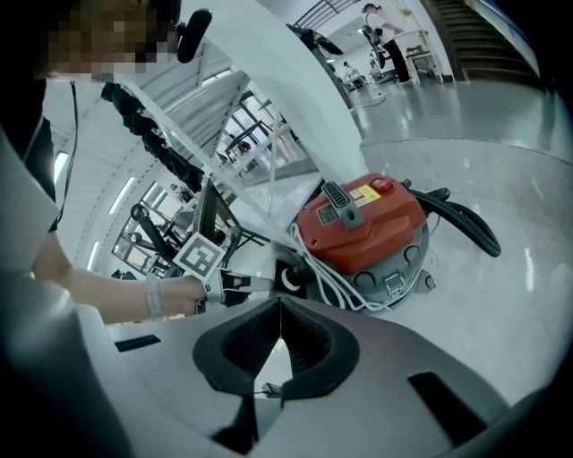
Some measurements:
Prompt: Which has the lower depth value, the red vacuum cleaner at [363, 224] or the spot at [186, 120]?
Response: the red vacuum cleaner at [363, 224]

Prompt: For this image, determine the depth of the spot at [375, 132]. Measure in centimeters.
Response: 59.7 centimetres

Prompt: Camera-wise, the spot at [369, 320] or the spot at [377, 303], which is closer?
Response: the spot at [369, 320]

Prompt: How much distance separates the camera from the spot at [367, 166]? Measure in centimeters.
Response: 67.5 centimetres

Prompt: Could you estimate how far the spot at [308, 210] is from the camera? Measure in centimeters.
Response: 32.7 centimetres

Prompt: If I'm looking through this camera, how far away is the spot at [289, 311]? Measure in centimeters.
Response: 8.8 centimetres

